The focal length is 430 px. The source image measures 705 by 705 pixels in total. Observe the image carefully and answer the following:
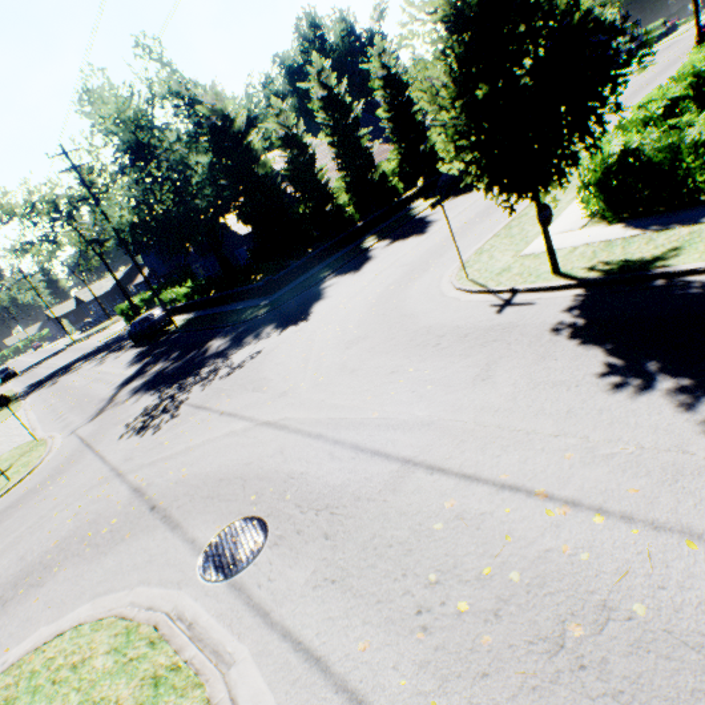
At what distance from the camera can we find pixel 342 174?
98.8 feet

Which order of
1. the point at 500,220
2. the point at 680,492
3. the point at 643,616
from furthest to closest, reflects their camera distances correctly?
the point at 500,220 → the point at 680,492 → the point at 643,616

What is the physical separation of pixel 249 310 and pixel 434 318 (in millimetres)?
13471

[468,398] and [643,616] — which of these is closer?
[643,616]

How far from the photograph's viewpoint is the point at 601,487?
4.61 metres

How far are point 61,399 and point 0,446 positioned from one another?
452cm

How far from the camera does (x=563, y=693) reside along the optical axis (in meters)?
3.21

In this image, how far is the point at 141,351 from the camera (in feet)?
85.3

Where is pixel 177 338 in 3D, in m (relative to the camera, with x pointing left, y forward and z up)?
(10.39, 24.58, 0.82)

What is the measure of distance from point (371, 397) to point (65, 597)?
245 inches

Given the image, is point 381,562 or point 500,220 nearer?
point 381,562

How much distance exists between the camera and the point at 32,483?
12555 mm

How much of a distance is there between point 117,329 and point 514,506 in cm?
5166

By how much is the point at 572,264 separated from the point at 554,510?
683 cm

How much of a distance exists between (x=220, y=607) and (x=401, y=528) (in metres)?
2.50

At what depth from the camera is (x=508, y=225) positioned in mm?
14719

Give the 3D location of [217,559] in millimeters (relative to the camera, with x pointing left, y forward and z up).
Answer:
(1974, 6045, -3004)

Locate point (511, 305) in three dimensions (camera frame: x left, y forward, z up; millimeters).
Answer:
(-3407, 9439, 1018)

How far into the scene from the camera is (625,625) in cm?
344

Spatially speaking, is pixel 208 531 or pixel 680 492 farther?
pixel 208 531

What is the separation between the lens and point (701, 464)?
4.39 m

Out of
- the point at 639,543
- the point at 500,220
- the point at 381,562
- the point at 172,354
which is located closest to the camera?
the point at 639,543

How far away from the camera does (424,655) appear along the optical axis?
3.81m
